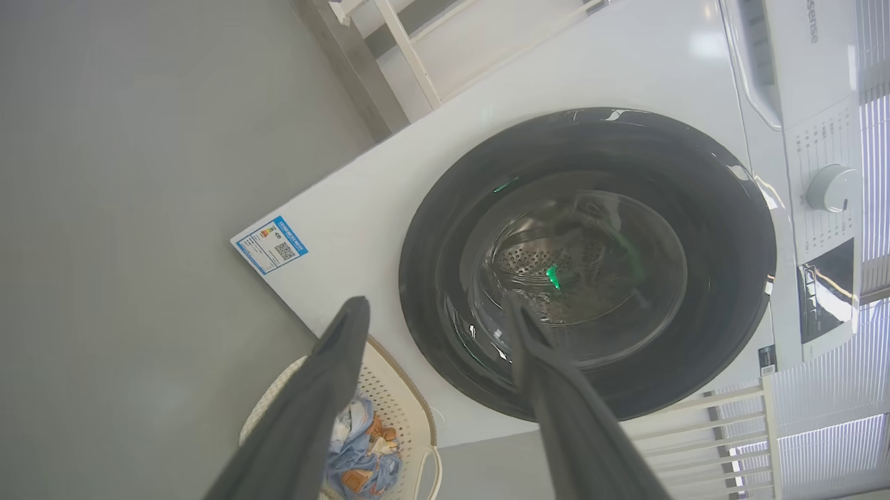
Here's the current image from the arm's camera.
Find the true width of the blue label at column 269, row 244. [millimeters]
About 68mm

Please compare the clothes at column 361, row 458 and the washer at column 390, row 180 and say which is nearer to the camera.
The washer

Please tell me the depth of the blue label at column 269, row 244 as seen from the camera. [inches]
About 20.9in

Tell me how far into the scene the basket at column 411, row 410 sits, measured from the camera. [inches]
About 25.7in

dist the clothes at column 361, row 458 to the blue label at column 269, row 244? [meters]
About 0.375m

